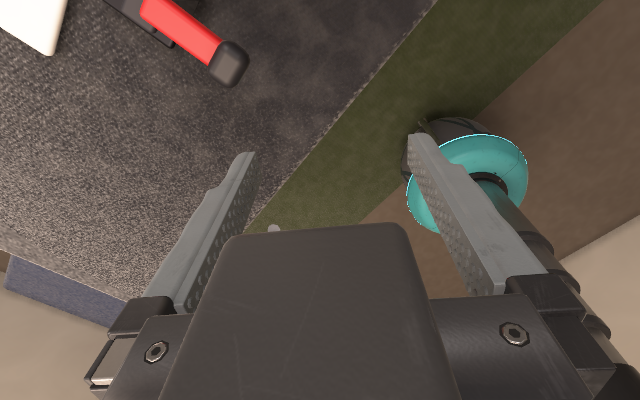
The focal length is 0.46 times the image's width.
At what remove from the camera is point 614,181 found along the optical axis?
1320mm

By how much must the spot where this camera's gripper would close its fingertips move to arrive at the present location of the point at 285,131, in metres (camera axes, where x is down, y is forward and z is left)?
(-0.084, 0.312, 0.061)

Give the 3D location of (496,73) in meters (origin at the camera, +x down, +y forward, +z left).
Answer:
(-0.451, 1.085, -0.629)

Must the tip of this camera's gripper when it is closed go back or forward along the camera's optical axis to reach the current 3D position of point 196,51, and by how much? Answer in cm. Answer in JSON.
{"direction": "forward", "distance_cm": 14.3}

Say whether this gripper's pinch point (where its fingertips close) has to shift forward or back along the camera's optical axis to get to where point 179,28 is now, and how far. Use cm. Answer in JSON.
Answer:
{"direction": "forward", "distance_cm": 13.1}

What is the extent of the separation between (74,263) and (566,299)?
840 millimetres

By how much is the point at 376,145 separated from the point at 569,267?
120.1cm

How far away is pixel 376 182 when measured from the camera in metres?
1.347

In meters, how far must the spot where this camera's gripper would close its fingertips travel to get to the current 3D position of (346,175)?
1.173

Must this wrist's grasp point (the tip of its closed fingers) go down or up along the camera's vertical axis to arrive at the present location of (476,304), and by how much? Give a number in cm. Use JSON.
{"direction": "down", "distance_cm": 4.4}

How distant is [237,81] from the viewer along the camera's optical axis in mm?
322

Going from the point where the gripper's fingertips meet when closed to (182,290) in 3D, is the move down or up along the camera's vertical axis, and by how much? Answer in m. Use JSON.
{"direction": "down", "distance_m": 0.050}

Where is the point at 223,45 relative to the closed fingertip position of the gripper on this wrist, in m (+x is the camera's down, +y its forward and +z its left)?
(-0.129, 0.133, 0.102)

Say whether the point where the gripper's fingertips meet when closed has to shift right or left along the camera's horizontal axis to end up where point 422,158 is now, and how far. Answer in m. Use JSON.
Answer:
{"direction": "right", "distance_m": 0.039}

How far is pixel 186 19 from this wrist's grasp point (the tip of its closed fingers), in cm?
24.0

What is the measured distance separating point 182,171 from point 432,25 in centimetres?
94.1

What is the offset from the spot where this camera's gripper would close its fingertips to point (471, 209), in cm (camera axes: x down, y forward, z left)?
(2.7, -6.7, -4.3)

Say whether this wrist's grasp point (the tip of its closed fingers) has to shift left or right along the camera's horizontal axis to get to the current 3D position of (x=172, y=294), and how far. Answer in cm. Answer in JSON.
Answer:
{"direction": "left", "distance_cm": 4.8}

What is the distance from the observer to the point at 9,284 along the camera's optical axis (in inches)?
66.47

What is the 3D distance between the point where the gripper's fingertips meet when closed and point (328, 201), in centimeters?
124.4
